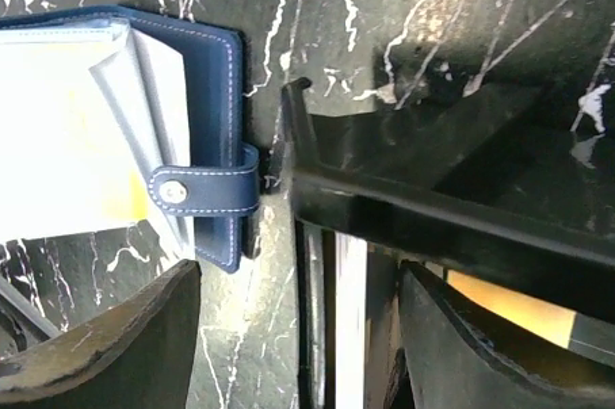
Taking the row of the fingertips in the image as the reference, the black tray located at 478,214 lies above it.
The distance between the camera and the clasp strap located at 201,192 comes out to 0.196 meters.
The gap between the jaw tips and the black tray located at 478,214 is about 0.072 meters.
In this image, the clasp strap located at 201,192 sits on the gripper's left.
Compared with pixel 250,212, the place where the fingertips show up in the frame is lower.
